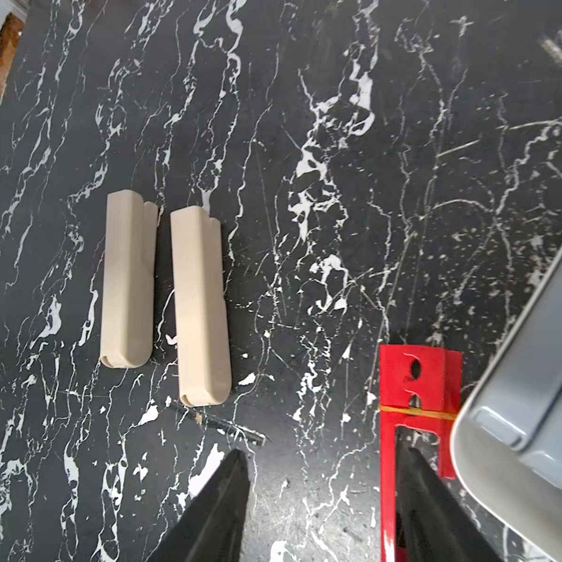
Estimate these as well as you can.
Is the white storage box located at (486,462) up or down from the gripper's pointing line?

down

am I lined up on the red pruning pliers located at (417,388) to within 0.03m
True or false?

false

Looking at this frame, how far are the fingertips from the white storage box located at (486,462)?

roughly 11cm

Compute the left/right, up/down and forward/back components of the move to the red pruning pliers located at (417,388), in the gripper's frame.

right: 5cm, down: 5cm, forward: 8cm

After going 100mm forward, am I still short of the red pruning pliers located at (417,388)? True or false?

false

